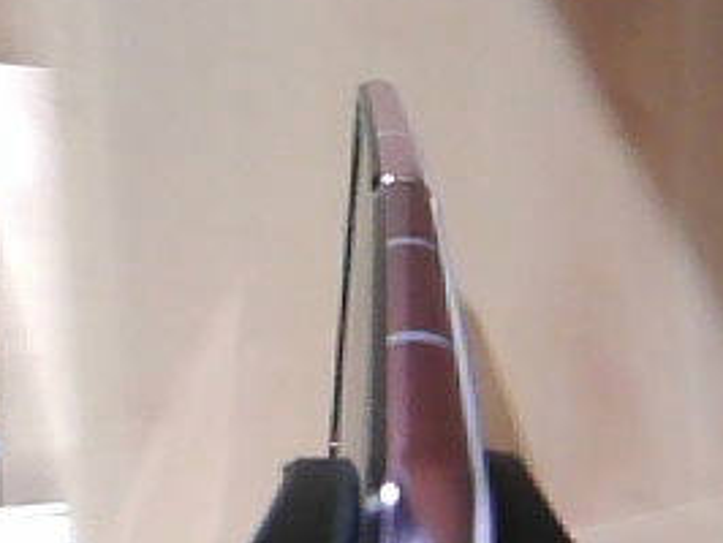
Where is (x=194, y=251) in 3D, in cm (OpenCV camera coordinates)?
(-3.4, -0.4, 28.1)

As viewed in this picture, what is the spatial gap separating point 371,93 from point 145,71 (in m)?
0.089

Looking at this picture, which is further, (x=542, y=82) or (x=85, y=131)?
(x=542, y=82)

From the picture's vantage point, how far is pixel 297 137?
0.282m

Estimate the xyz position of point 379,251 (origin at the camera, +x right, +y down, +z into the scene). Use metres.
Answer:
(0.002, -0.002, 0.120)

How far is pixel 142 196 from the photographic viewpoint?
27.2 centimetres

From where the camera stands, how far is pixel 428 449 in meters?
0.104

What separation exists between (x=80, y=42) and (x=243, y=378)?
82 millimetres

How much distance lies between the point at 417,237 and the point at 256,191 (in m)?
0.161

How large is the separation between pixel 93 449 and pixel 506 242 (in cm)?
10.4

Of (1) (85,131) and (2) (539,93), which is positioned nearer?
(1) (85,131)

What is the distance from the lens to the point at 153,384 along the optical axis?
28.7 cm

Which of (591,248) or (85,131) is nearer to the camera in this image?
(85,131)

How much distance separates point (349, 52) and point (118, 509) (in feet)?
0.360

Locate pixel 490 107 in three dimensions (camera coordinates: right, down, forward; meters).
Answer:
(0.029, -0.037, 0.301)

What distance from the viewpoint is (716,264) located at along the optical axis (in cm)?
34.4

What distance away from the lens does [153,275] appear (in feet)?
0.916

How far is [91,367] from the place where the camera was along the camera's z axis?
28.1cm

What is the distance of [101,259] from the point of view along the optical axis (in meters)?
0.274

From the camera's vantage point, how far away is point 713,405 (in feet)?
1.178

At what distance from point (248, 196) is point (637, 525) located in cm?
14.9
